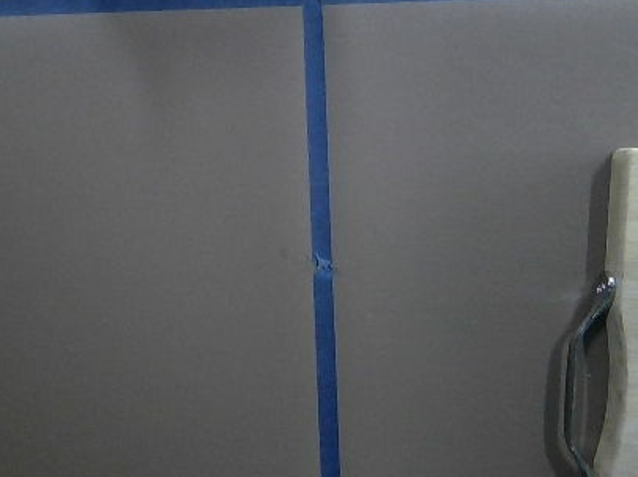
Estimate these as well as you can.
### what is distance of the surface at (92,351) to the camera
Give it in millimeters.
~366 mm

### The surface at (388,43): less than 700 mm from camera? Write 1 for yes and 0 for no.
1

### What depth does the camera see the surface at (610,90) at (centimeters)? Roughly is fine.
~37 cm

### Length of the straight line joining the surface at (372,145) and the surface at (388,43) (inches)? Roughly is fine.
~2 in

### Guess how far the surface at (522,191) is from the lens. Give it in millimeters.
~374 mm

